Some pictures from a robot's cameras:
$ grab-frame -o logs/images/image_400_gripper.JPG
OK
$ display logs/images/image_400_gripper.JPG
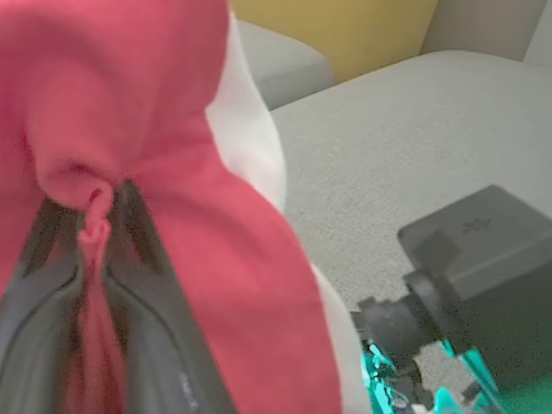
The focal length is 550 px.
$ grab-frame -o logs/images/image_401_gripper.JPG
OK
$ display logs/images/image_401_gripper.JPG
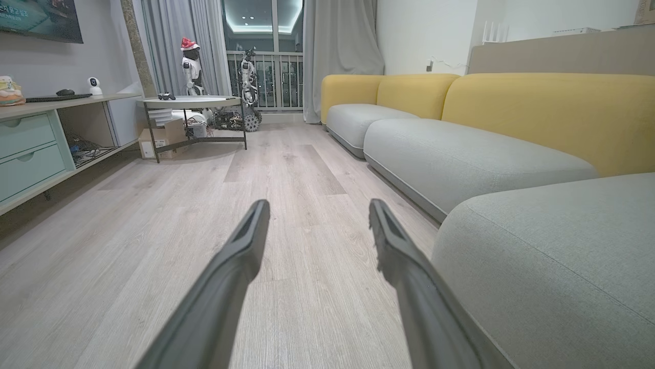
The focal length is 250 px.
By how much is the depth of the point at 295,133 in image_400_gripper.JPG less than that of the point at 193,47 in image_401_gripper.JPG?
209 cm
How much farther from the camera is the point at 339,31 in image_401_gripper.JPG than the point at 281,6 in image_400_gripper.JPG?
206 cm
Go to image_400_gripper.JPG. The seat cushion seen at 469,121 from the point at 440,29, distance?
55 cm
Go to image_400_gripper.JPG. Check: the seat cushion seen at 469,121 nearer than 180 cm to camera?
Yes
